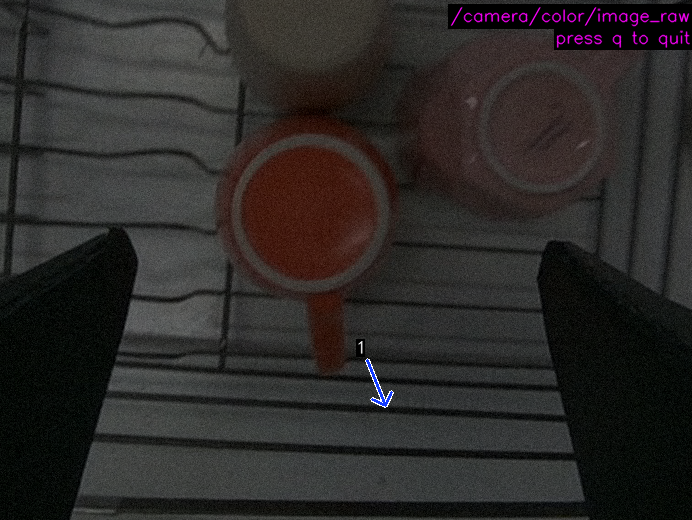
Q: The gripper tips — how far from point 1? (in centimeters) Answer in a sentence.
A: Measured at the fingertips, my distance to point 1 is 26.9 cm.
